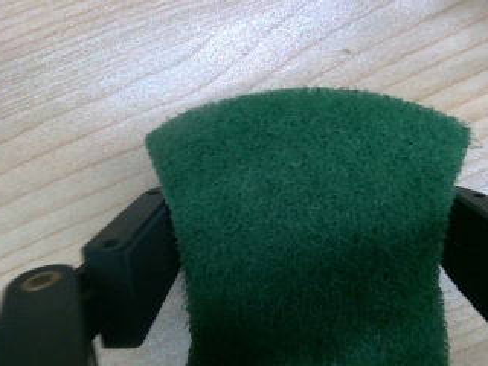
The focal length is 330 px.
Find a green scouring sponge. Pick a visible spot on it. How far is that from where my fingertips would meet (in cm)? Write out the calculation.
Where the fingertips would meet: at (307, 205), depth ~ 11.4 cm
Green scouring sponge: at (307, 173), depth ~ 6.9 cm
Forward = object depth - fingertip depth = 6.9 - 11.4 = -4.5 cm
Right of the fingertips ~ -0.4 cm
Down from the fingertips ~ -1.0 cm
Distance = sqrt(forward**2 + right**2 + down**2) = sqrt((-4.5)**2 + (-0.4)**2 + (-1.0)**2) = 4.6 cm
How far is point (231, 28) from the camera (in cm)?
10.1
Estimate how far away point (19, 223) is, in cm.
10.3
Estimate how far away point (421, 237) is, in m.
0.071
